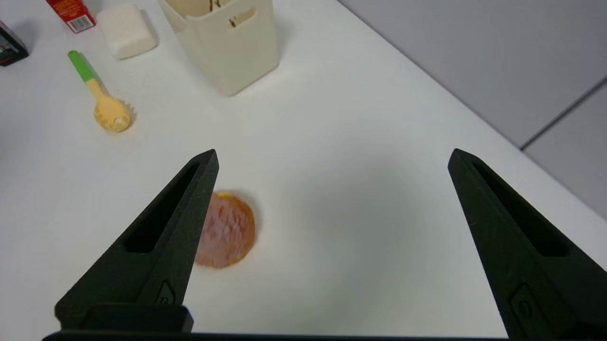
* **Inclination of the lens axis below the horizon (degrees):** 65
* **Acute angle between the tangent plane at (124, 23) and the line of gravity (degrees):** 88
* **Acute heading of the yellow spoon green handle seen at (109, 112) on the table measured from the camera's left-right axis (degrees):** 47
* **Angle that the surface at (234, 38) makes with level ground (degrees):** 90
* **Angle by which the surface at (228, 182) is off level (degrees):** 0
